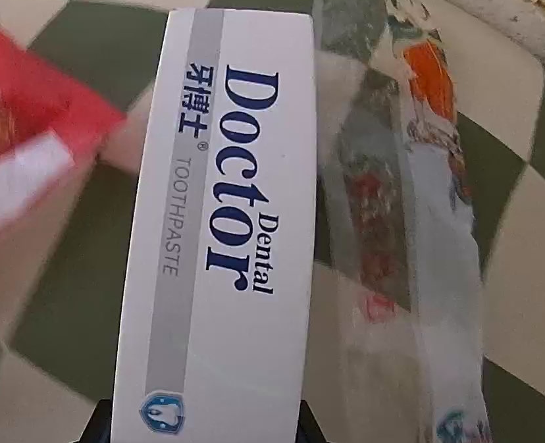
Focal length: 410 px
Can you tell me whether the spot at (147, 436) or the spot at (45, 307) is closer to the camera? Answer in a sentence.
Out of the spot at (147, 436) and the spot at (45, 307), closest to the camera is the spot at (147, 436).
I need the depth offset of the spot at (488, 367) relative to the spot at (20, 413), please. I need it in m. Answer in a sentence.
In this image, the spot at (488, 367) is behind the spot at (20, 413) by roughly 0.020 meters.
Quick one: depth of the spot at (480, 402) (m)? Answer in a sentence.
Seen from the camera, the spot at (480, 402) lies at a depth of 0.125 meters.
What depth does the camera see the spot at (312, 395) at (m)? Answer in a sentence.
The photo places the spot at (312, 395) at a depth of 0.125 meters.
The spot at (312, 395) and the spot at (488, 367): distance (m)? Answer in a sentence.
The segment joining the spot at (312, 395) and the spot at (488, 367) has a length of 0.071 meters.
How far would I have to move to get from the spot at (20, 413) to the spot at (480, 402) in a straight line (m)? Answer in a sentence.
The Euclidean distance from the spot at (20, 413) to the spot at (480, 402) measures 0.170 meters.
